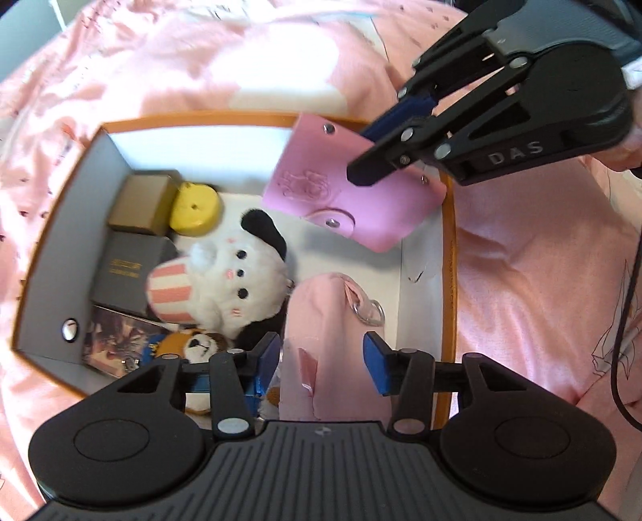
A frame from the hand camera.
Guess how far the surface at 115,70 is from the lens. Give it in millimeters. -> Approximately 387 mm.
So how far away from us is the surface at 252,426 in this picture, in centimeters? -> Looks like 6.1 cm.
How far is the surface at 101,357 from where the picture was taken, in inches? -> Close to 8.3 in.
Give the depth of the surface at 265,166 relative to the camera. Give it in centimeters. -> I'd say 26.8 cm.
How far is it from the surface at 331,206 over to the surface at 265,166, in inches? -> Just about 4.4 in.
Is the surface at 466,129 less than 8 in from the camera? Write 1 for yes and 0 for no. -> 1
